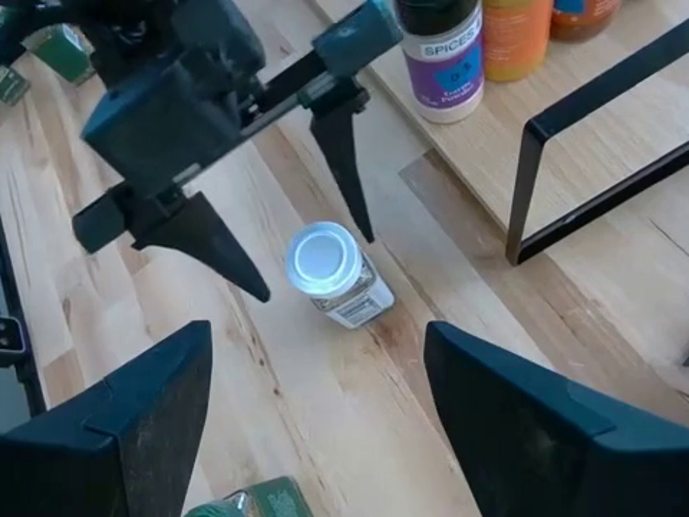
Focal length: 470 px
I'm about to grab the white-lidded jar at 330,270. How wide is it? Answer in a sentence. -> The white-lidded jar at 330,270 measures 39 mm across.
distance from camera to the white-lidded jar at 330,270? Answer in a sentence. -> The white-lidded jar at 330,270 appears at a camera distance of 269 mm.
